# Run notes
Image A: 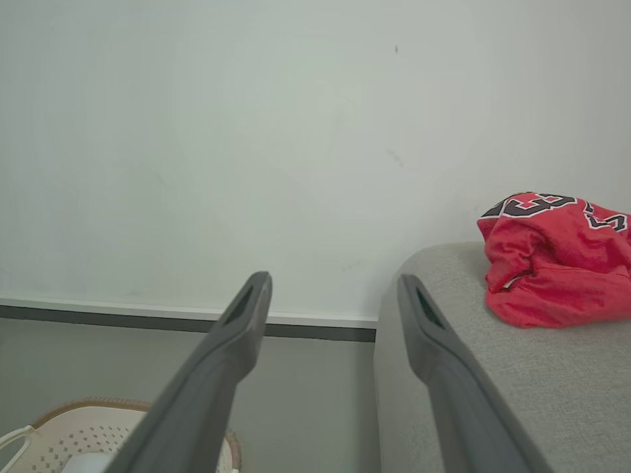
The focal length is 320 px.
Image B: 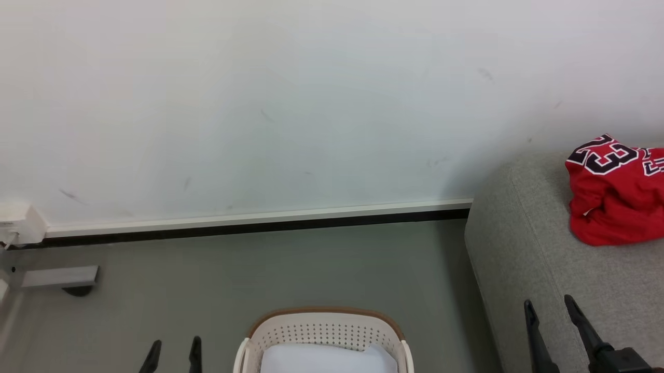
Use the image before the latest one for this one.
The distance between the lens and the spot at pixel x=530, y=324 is 11 inches.
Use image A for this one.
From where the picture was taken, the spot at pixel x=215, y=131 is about 23 inches away.
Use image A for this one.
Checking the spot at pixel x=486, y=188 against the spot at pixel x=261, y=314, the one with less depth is the spot at pixel x=261, y=314.
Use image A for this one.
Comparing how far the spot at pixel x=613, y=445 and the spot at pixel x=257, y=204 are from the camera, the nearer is the spot at pixel x=613, y=445.
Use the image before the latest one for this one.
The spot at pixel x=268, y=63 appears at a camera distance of 20 inches.
